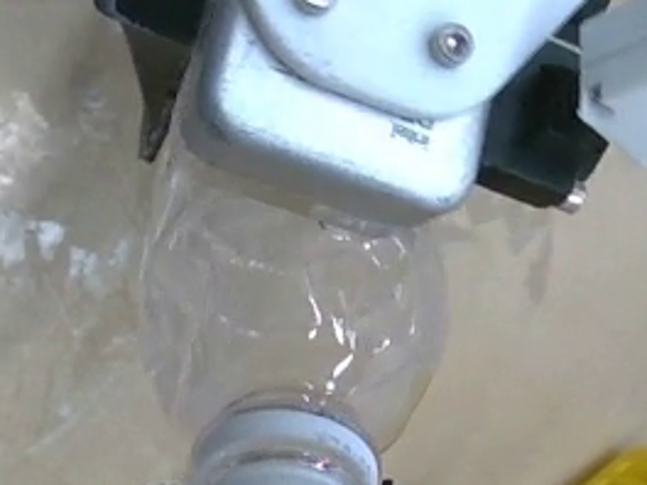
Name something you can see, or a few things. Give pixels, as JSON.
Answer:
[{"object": "clear bottle", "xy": [292, 317]}]

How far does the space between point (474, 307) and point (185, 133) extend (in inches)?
12.35

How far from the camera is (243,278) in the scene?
6.53 inches

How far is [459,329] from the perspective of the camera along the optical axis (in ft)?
1.438

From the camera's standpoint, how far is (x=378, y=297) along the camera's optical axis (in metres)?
0.166

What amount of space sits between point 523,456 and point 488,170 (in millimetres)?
355

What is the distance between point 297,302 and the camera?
0.164m

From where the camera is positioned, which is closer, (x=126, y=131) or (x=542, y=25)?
(x=542, y=25)

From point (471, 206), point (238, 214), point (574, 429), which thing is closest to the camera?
point (238, 214)

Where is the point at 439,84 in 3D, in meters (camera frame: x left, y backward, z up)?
(-0.016, -0.135, 0.021)

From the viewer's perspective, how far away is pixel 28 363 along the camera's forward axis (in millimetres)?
350

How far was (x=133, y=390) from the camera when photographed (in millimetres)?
370

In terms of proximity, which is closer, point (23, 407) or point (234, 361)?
point (234, 361)

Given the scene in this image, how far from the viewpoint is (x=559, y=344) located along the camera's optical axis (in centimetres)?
46.9

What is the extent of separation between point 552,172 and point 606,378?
0.367 metres

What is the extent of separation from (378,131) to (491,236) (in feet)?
1.013

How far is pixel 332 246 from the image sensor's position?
0.163m

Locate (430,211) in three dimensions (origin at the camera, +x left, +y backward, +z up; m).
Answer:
(-0.015, -0.141, 0.004)
